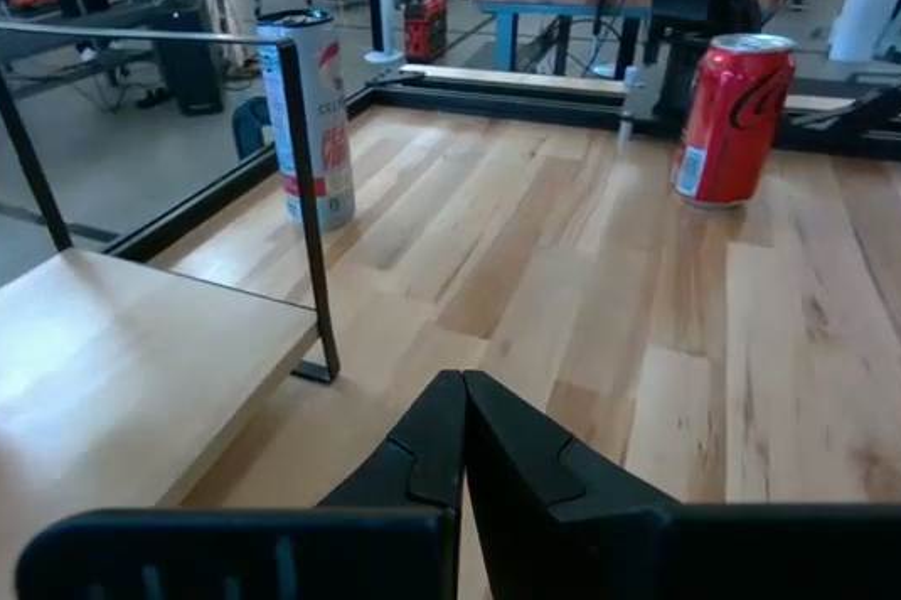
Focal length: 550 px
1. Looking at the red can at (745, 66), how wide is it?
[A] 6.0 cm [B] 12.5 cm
A
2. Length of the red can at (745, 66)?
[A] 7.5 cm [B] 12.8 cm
B
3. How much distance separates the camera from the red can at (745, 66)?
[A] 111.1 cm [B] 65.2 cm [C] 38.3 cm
C
